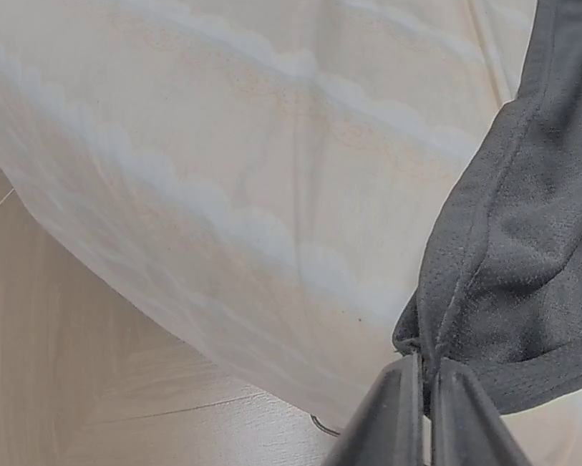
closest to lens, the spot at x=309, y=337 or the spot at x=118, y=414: the spot at x=309, y=337
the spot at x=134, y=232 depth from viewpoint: 20.5 cm
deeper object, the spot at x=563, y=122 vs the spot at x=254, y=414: the spot at x=254, y=414
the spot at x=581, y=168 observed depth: 13.0 cm
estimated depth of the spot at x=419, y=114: 15.5 cm
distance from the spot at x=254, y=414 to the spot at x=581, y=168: 49.0 cm
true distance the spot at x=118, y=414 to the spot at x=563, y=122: 60.1 cm
